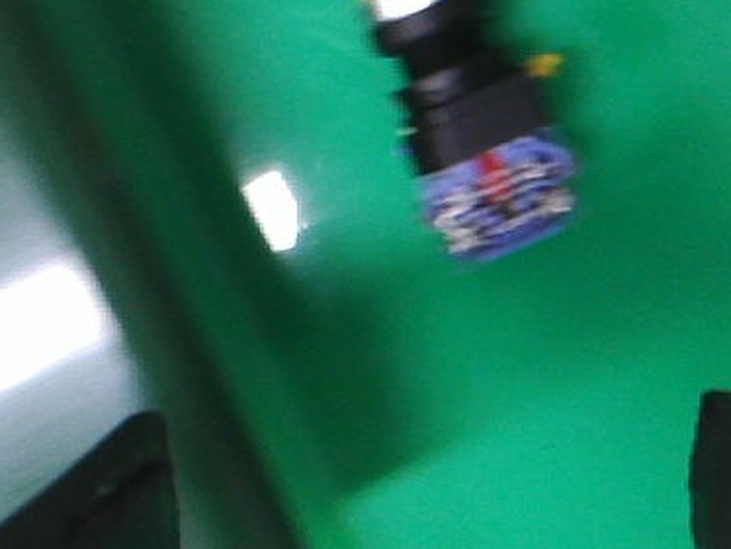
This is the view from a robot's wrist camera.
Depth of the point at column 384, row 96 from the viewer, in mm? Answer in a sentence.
The camera is separated from the point at column 384, row 96 by 241 mm.

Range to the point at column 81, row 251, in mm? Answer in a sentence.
The point at column 81, row 251 has a depth from the camera of 183 mm.

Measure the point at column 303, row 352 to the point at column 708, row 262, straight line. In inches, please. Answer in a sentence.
The straight-line distance between the point at column 303, row 352 and the point at column 708, row 262 is 4.2 in.

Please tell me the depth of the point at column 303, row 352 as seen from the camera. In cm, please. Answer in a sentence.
From where the picture was taken, the point at column 303, row 352 is about 24.8 cm away.

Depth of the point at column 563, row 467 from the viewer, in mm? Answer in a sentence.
From the viewpoint of this photo, the point at column 563, row 467 is 249 mm away.

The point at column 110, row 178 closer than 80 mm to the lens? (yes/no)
No

